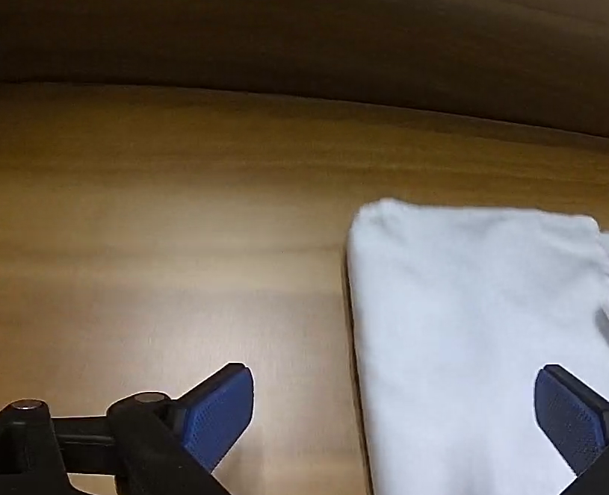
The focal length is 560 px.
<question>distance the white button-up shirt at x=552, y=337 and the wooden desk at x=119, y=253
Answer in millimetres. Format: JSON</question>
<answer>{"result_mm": 198}</answer>
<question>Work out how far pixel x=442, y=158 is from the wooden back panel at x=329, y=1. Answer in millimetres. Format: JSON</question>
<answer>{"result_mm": 104}</answer>
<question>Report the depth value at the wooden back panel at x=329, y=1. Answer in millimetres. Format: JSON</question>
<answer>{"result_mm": 241}</answer>
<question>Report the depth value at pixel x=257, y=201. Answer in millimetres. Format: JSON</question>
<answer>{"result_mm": 263}</answer>
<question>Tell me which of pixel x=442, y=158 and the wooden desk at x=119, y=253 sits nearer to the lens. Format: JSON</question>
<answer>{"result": "wooden desk at x=119, y=253"}</answer>
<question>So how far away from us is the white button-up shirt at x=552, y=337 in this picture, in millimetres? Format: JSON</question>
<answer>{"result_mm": 229}</answer>
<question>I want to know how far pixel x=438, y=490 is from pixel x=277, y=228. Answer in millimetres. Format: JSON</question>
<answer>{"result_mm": 135}</answer>
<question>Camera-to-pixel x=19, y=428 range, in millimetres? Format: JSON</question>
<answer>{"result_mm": 86}</answer>
